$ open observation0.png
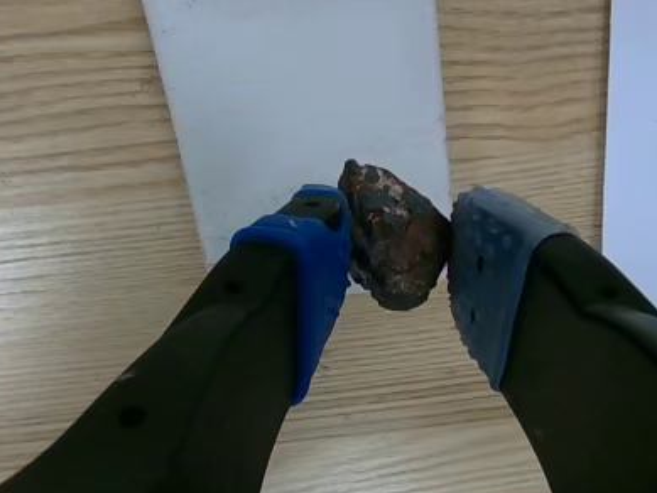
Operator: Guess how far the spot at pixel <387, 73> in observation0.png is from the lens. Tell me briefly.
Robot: About 0.143 m.
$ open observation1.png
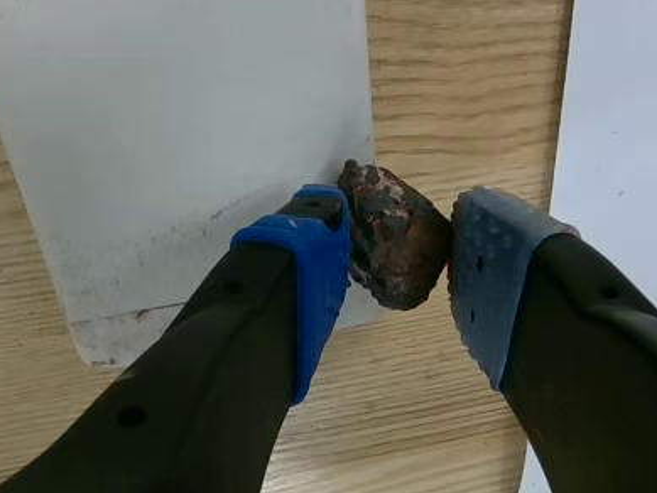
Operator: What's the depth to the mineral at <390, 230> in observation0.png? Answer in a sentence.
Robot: That's 0.130 m.
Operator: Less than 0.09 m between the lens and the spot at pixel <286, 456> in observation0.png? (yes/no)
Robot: No.
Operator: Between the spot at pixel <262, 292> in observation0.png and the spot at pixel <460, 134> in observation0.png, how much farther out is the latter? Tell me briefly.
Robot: Just about 0.061 m.
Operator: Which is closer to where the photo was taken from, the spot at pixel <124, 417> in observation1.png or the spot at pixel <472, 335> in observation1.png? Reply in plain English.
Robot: The spot at pixel <124, 417> in observation1.png, by the look of it.
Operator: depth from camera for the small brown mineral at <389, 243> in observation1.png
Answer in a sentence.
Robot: The small brown mineral at <389, 243> in observation1.png sits about 0.132 m away.
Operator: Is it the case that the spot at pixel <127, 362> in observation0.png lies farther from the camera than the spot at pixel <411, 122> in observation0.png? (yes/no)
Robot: Yes.
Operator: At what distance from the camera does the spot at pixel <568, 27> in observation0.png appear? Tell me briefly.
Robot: Depth: 0.151 m.
